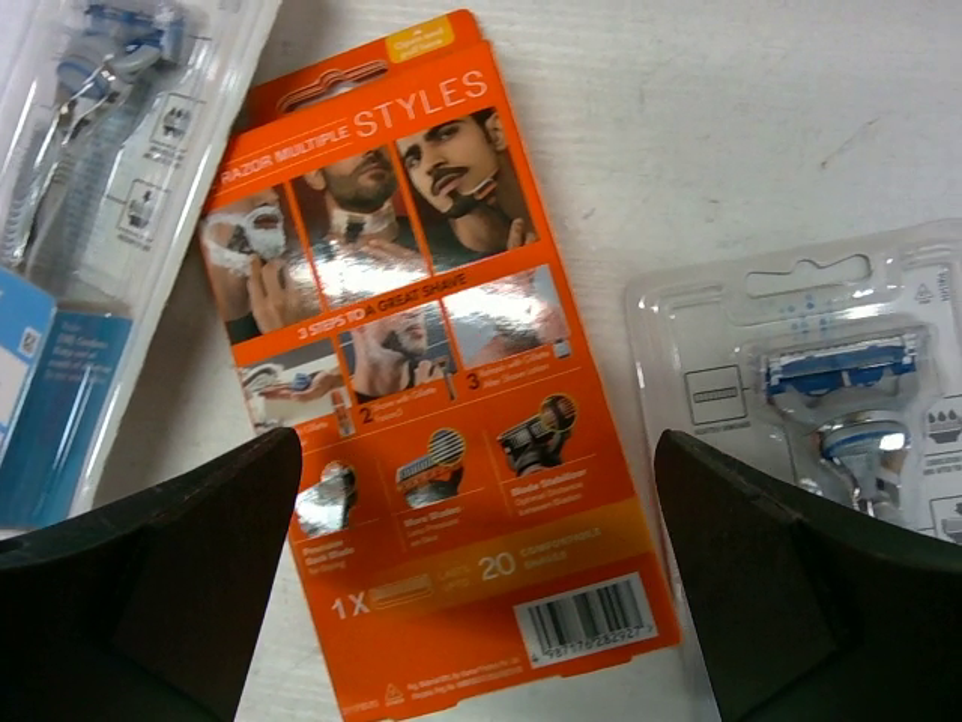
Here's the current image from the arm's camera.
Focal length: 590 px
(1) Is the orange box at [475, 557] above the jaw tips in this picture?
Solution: no
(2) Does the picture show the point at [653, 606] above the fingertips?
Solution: no
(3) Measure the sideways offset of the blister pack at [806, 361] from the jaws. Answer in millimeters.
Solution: right: 98
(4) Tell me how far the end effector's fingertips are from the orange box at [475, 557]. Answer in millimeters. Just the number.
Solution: 38
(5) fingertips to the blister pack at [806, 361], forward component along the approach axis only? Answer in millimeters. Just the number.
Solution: 27
